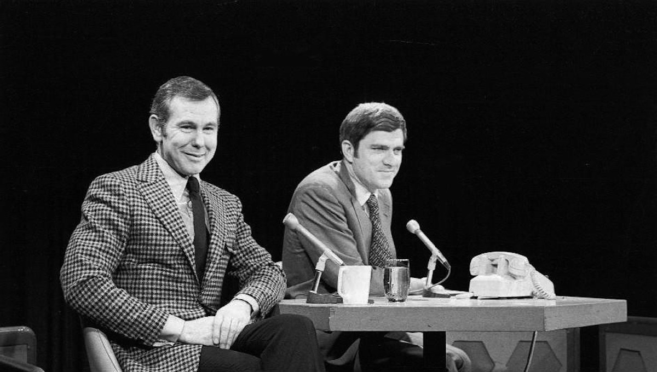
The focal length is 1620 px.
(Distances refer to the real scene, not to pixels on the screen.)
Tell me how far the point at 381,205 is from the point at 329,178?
663 mm

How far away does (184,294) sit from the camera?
4.31 meters

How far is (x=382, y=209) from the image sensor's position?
6.39 m

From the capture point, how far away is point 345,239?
545 centimetres

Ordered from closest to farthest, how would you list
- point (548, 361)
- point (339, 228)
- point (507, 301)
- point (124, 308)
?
point (124, 308)
point (507, 301)
point (339, 228)
point (548, 361)

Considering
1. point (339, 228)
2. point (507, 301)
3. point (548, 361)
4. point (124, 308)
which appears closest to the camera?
point (124, 308)

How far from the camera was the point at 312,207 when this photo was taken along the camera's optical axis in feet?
18.4

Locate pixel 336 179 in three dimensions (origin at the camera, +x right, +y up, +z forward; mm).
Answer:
(31, 25, 5844)

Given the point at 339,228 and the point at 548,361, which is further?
the point at 548,361

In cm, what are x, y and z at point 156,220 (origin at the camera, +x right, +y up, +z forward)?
(-45, -9, 424)

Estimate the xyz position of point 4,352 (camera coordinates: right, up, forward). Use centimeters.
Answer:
(-100, -51, 499)

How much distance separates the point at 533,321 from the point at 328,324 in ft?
1.65

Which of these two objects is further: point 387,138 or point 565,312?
point 387,138

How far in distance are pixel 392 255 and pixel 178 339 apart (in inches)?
77.6

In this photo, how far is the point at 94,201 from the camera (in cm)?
417

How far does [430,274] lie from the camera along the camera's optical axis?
5.29 metres

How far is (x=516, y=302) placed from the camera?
440 centimetres

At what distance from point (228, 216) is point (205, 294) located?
1.21 feet

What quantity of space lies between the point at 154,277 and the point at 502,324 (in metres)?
0.92

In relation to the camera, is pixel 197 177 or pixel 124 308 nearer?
pixel 124 308

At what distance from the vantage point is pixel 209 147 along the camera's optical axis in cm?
467

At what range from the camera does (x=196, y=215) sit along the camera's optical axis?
4.52 meters

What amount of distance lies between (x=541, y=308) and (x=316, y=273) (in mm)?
850
